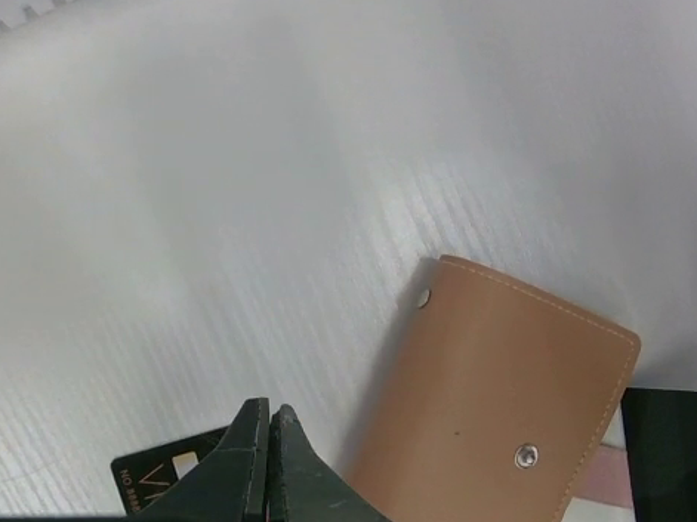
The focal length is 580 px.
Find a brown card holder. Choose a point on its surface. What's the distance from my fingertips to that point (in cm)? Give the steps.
Where the fingertips would meet: pixel (267, 420), depth ~ 14.9 cm
Brown card holder: pixel (508, 380), depth ~ 18.8 cm
Forward = object depth - fingertip depth = 18.8 - 14.9 = 3.9 cm
Right of the fingertips ~ 7.9 cm
Down from the fingertips ~ -0.8 cm
Straight-line distance = sqrt(forward**2 + right**2 + down**2) = sqrt(3.9**2 + 7.9**2 + (-0.8)**2) = 8.8 cm
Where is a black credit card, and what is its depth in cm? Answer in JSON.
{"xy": [145, 473], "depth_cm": 20.4}
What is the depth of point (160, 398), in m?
0.201
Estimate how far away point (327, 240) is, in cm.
19.6
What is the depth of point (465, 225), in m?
0.198
